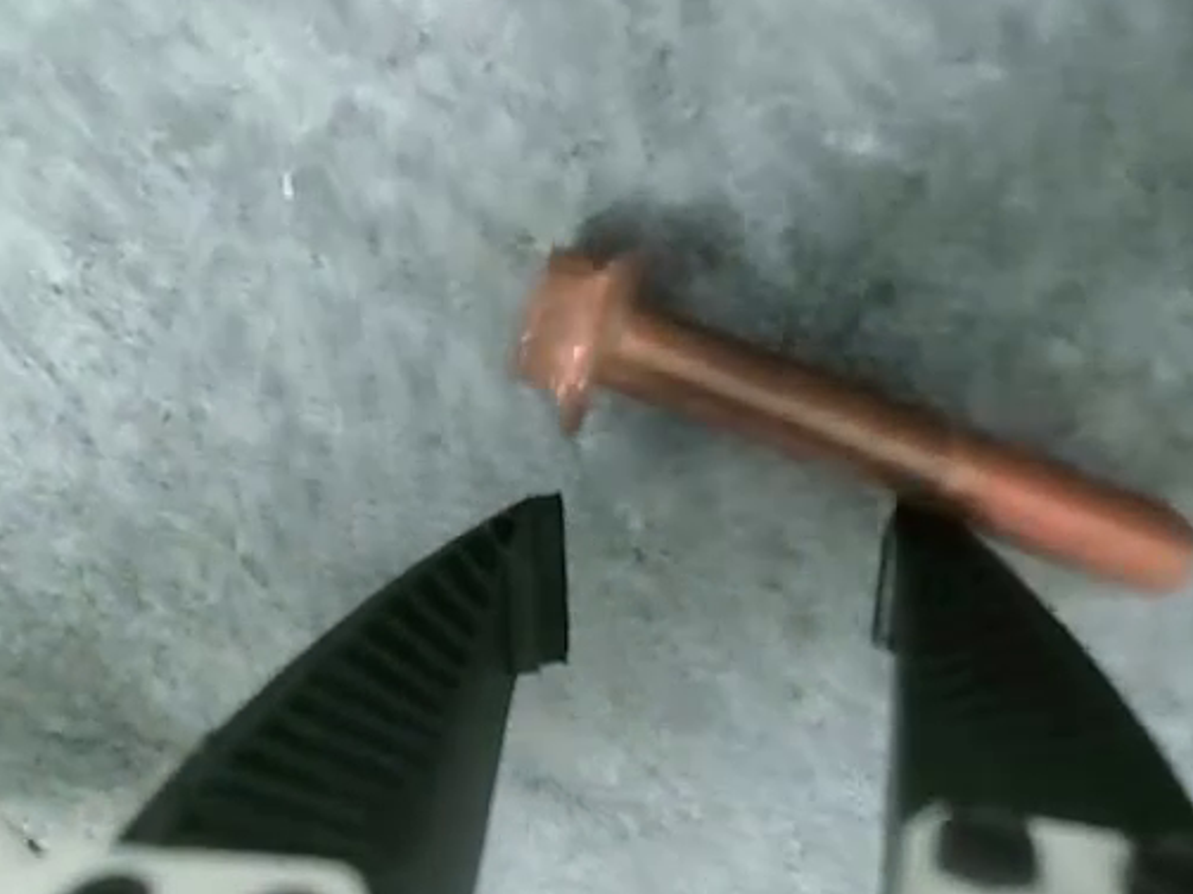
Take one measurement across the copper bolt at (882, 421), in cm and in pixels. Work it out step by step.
Real size: about 7.1 cm
Edges: (524, 323), (1154, 497)
Size in the image = sqrt((1154 - 524)^2 + (497 - 323)^2) = 654 px
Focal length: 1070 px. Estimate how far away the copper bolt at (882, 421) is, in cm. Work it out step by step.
Distance from the camera = focal length * real size / size in the image = 1070 * 7.1 / 654 = 11.6 cm
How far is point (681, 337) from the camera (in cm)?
11.2
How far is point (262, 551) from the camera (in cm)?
15.6
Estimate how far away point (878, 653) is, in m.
0.140
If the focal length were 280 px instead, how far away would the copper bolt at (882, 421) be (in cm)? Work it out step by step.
Distance from the camera = focal length * real size / size in the image = 280 * 7.1 / 654 = 3.0 cm
